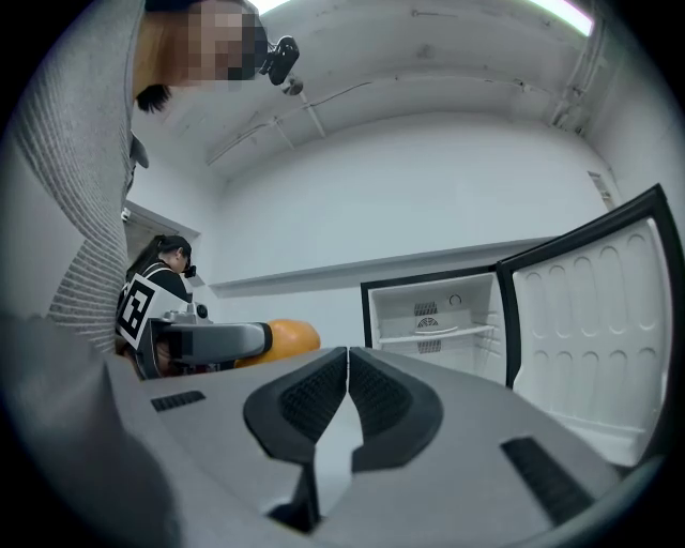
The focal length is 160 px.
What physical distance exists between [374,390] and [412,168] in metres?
1.551

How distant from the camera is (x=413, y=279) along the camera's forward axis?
429 mm

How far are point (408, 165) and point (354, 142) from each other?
664 millimetres

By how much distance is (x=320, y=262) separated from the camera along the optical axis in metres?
1.261

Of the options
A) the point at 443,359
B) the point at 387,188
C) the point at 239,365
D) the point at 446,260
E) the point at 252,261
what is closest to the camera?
the point at 239,365

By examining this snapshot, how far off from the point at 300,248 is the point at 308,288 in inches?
13.66

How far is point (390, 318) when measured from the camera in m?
0.619

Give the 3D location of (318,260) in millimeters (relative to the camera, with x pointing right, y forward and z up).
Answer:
(-205, 1271, 69)

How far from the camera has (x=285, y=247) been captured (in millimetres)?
1416

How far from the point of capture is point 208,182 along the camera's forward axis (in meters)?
1.839

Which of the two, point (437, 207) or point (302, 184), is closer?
point (437, 207)

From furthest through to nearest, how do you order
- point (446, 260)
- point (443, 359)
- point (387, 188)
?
1. point (387, 188)
2. point (446, 260)
3. point (443, 359)

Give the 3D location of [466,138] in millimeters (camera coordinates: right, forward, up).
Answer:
(1166, 1071, 1253)

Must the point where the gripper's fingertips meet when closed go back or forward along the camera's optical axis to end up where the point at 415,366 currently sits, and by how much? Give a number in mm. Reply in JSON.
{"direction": "back", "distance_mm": 33}

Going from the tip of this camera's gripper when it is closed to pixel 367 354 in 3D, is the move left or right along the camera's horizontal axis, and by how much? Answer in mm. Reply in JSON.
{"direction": "right", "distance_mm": 22}

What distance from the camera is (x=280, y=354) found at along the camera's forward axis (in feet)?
0.356

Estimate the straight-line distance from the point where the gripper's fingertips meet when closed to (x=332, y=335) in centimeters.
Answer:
118.0

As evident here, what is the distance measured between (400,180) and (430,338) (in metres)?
1.240

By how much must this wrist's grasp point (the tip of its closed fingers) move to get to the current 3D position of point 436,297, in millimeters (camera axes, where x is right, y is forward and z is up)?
(367, 474, -56)

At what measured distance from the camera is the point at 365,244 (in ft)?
3.863

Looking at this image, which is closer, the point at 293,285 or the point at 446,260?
the point at 446,260

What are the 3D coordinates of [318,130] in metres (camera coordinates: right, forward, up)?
(-0.307, 1.559, 1.652)

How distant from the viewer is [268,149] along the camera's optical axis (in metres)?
1.771

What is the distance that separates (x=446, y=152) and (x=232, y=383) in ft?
5.896

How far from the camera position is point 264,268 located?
56.89 inches

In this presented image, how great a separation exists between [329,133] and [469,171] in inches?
62.09

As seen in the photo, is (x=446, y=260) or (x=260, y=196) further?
(x=260, y=196)
